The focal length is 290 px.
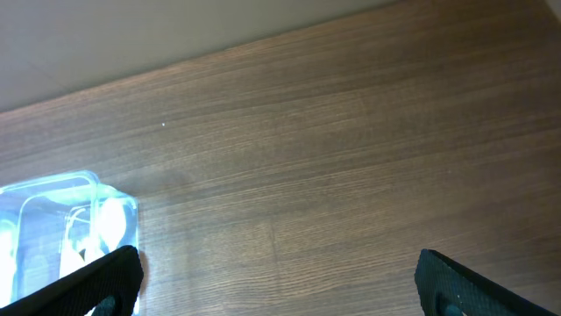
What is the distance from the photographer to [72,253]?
0.388 meters

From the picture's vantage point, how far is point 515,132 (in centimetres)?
37.6

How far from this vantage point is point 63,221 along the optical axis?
15.94 inches

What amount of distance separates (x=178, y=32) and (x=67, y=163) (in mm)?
267

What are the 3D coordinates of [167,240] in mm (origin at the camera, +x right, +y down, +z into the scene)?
(-149, 114, 384)

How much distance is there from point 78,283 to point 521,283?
0.431m

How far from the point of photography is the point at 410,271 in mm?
340

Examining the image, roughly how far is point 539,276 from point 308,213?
0.894ft

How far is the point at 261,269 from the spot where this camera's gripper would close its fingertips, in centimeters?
28.7

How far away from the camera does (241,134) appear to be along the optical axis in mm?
420

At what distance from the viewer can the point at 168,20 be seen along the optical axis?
0.399 meters

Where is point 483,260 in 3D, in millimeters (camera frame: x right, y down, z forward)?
(245, 123, 335)

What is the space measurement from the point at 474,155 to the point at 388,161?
111 mm

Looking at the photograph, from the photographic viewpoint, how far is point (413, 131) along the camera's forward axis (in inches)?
15.47

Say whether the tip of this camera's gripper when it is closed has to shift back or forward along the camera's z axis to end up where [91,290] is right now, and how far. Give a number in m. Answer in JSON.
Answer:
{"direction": "back", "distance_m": 0.024}

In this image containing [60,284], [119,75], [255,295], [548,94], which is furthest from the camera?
[119,75]

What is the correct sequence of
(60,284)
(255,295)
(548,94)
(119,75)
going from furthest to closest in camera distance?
1. (119,75)
2. (548,94)
3. (255,295)
4. (60,284)

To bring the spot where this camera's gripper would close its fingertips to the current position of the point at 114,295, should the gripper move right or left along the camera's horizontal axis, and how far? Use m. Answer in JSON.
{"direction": "left", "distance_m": 0.047}

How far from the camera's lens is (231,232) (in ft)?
1.243

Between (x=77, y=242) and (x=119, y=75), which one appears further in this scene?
(x=119, y=75)

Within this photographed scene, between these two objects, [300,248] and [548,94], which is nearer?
[300,248]

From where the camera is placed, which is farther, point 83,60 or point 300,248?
point 83,60

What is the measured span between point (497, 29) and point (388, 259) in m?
0.383

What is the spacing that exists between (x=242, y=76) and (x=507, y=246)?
42.1cm

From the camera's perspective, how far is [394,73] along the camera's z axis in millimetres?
423

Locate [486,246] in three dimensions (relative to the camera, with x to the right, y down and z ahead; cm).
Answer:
(25.1, 10.7, 33.9)

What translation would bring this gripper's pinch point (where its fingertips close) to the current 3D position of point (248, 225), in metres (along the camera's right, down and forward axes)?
(-0.039, 0.056, 0.284)
